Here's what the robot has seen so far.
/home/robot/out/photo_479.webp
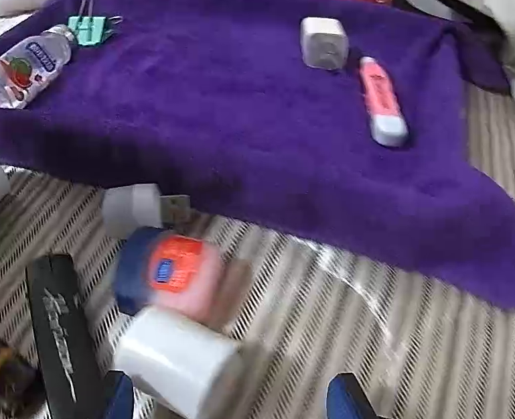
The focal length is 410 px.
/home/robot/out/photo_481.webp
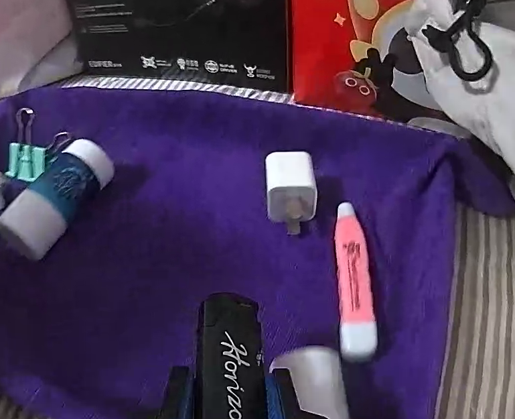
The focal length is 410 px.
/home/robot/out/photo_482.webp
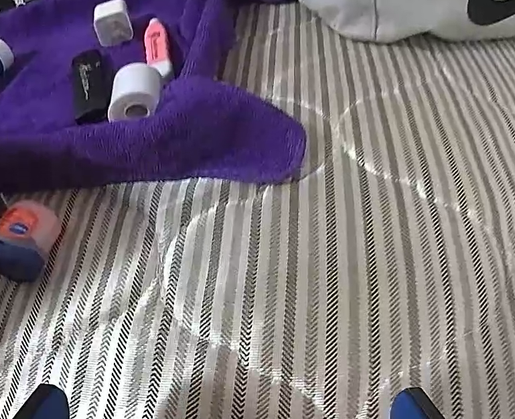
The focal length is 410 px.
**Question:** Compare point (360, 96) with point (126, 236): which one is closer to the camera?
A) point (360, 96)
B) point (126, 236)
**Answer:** B

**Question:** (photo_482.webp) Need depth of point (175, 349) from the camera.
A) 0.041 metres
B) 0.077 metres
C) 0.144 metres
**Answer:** C

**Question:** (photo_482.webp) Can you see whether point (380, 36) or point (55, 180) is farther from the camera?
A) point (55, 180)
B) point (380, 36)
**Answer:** B

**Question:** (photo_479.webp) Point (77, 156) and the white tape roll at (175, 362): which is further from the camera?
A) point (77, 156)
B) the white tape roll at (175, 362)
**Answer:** A

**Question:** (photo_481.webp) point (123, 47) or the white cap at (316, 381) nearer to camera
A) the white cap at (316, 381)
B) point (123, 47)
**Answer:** A

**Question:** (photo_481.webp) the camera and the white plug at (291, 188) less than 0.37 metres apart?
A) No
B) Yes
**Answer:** B

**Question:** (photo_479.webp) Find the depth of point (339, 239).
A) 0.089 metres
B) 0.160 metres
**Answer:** B

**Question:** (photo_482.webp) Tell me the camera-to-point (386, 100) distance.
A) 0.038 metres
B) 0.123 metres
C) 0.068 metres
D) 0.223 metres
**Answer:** D

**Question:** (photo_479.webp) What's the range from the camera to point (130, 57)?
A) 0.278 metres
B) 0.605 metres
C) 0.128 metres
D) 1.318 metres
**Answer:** A

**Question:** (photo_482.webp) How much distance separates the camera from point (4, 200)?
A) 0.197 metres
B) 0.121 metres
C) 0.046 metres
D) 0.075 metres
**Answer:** A

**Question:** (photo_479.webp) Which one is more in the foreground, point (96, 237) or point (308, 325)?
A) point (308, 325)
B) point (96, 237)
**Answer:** A

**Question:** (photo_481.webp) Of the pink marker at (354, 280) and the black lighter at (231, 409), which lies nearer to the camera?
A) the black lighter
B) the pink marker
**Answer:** A

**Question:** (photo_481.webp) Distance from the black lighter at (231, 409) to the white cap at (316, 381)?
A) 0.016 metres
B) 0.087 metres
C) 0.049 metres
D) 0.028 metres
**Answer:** C

